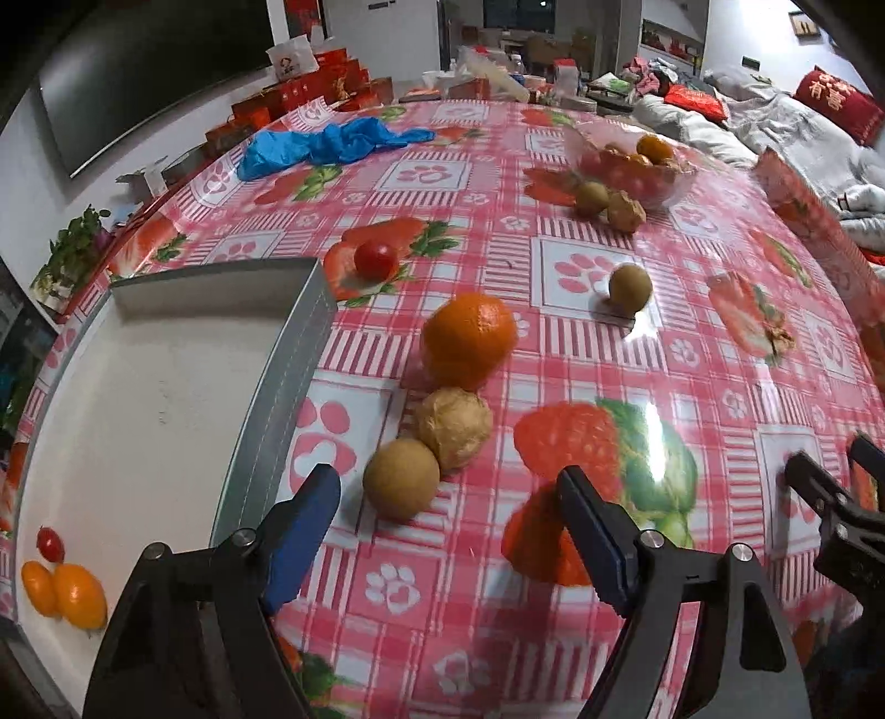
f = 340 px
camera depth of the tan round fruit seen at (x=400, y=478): 0.101 m
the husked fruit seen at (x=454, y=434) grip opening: 0.026 m
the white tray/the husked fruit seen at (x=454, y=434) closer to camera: the husked fruit
